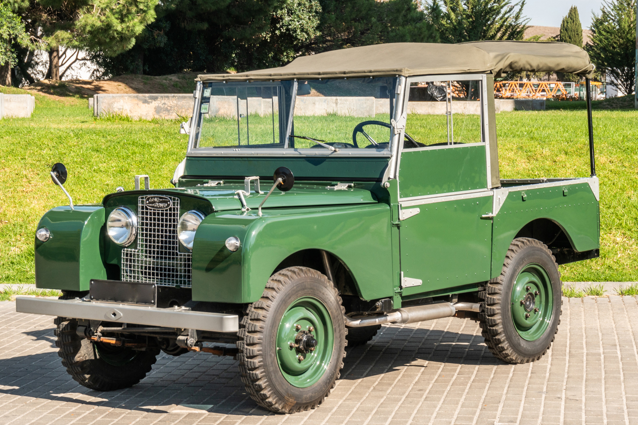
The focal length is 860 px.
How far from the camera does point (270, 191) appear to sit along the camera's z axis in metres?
4.97

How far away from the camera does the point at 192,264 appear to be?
4884mm

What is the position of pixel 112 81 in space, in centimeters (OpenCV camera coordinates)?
(-771, -489, 3195)

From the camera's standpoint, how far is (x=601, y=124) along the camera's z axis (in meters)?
17.0

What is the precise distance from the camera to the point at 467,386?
5.95 m

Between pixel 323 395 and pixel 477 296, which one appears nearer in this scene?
pixel 323 395

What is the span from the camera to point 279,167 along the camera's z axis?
5.68 m

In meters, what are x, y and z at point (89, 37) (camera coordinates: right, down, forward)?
(-7.38, -5.63, 27.49)

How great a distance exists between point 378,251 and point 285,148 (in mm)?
1256

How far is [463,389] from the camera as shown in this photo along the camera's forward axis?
5.87 m

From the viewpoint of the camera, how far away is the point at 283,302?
196 inches

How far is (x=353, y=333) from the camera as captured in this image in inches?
283

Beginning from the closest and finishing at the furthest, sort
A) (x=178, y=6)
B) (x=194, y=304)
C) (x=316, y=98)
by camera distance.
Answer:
(x=194, y=304)
(x=316, y=98)
(x=178, y=6)

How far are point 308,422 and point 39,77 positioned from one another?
123 ft

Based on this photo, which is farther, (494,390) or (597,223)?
(597,223)

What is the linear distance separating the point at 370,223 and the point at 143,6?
79.6 ft

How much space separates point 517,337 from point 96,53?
107 feet

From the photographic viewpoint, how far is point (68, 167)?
13953mm

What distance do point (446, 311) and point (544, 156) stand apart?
871cm

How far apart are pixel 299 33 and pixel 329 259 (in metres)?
31.2

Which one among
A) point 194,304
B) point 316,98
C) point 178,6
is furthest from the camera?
point 178,6

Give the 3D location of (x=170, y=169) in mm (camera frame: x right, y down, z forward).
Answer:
(-2447, -707, 14094)

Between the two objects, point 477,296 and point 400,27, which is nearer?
point 477,296
